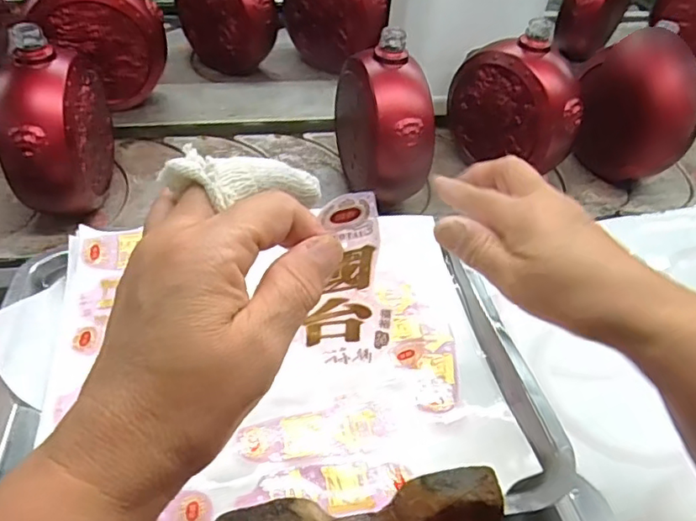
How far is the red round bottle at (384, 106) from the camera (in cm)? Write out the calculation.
Opposite edges: (384, 28), (406, 200)
Actual span ≈ 16.1 cm
Apparent span = √((406 - 384)² + (200 - 28)²) = 173 px
Focal length ≈ 570 px
Distance from the camera = focal length · actual span / apparent span = 570 · 16.1 / 173 = 53.0 cm
